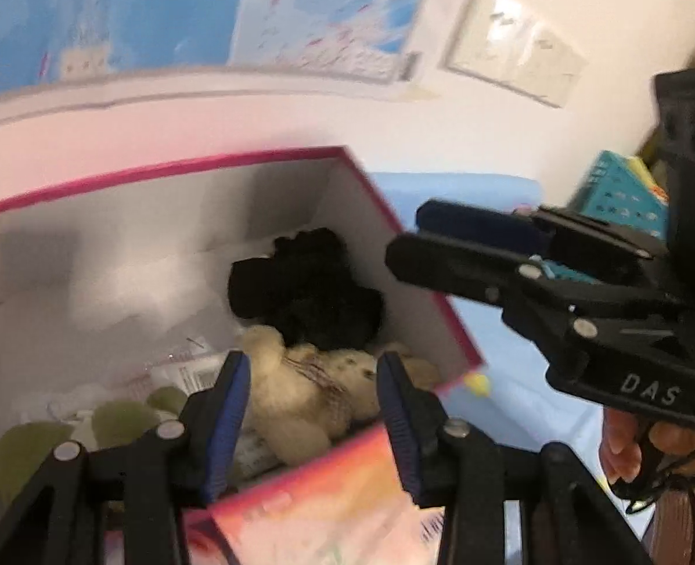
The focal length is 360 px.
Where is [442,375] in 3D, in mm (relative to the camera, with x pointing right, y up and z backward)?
(60, -58, -214)

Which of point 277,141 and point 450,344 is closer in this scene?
point 450,344

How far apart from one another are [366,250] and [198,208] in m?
0.12

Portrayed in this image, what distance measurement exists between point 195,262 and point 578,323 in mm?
249

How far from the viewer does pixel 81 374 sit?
17.6 centimetres

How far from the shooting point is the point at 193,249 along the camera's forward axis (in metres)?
0.25

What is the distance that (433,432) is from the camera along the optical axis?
80 millimetres

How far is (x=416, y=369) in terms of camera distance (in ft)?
0.71

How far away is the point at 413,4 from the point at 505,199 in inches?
12.36

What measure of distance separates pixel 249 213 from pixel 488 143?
29.4cm

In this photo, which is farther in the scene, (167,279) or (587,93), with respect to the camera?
(587,93)

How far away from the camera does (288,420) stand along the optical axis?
170mm

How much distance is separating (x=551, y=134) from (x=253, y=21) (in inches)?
17.52

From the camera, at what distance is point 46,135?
14.5 cm

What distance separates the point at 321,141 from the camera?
271 millimetres

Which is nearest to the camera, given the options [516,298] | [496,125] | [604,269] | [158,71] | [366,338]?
[516,298]

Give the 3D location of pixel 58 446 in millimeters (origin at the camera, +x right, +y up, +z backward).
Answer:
(-66, -40, -56)

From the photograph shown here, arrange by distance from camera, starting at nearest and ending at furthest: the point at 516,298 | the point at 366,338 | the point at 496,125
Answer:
the point at 516,298 → the point at 366,338 → the point at 496,125

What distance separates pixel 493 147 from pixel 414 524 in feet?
1.30

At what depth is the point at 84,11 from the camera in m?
0.10

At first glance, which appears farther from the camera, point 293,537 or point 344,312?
point 344,312

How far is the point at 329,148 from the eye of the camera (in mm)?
233

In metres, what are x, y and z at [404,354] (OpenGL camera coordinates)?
(0.039, -0.049, -0.237)
